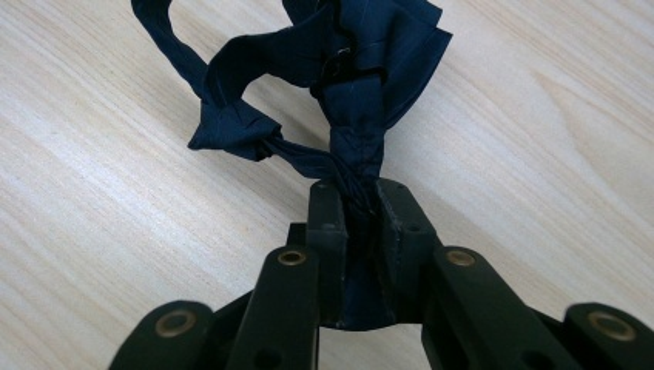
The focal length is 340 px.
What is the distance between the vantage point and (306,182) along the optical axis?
0.14 m

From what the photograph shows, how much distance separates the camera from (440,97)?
14.0 centimetres

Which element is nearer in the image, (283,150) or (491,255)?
(283,150)

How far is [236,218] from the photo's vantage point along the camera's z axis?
135mm

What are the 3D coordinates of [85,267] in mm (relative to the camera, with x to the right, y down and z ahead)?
(-96, 33, 133)

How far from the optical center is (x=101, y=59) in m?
0.14

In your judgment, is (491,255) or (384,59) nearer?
(384,59)

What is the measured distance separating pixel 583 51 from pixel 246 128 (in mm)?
148

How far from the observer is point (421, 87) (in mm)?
95

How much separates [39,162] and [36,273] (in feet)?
0.15

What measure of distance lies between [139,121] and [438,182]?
126mm

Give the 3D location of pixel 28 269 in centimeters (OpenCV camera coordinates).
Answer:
(-11.8, 3.3, 13.3)

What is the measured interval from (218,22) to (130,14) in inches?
1.47

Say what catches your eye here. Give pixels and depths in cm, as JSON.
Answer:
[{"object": "dark blue cloth", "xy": [340, 70], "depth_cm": 9.3}]

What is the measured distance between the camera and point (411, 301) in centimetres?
7.8

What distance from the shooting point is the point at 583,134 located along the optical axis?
14.1cm

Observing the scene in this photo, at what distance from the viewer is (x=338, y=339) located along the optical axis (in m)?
0.13

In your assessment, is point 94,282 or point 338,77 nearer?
point 338,77
